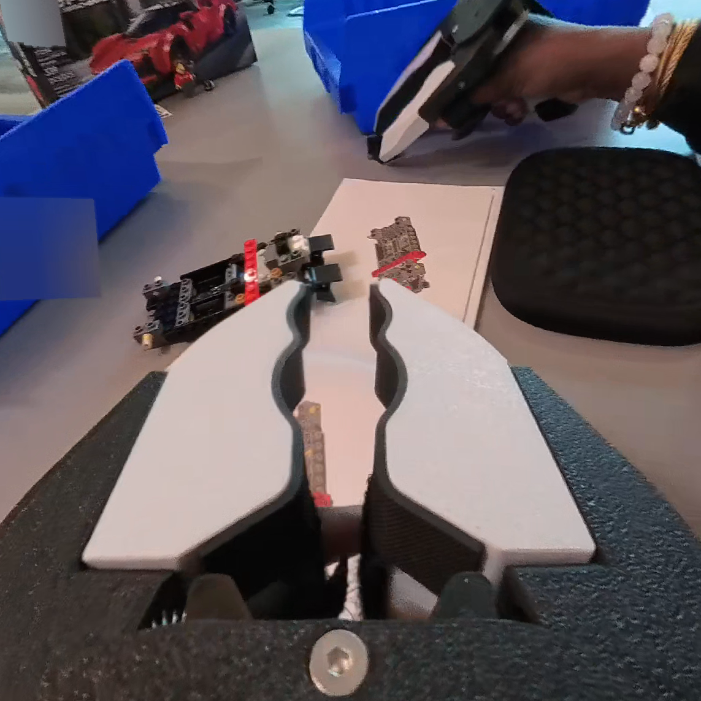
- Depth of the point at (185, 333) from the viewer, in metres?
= 0.291
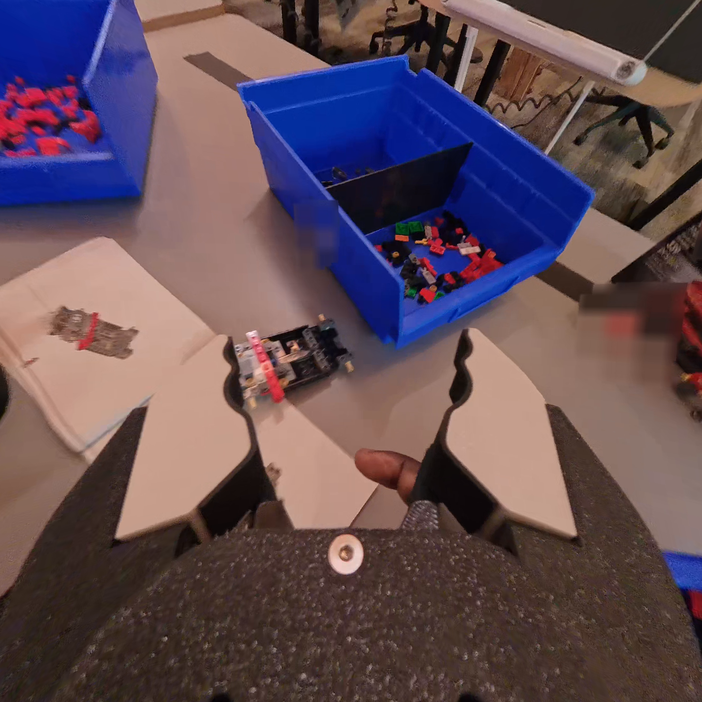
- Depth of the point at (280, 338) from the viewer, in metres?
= 0.270
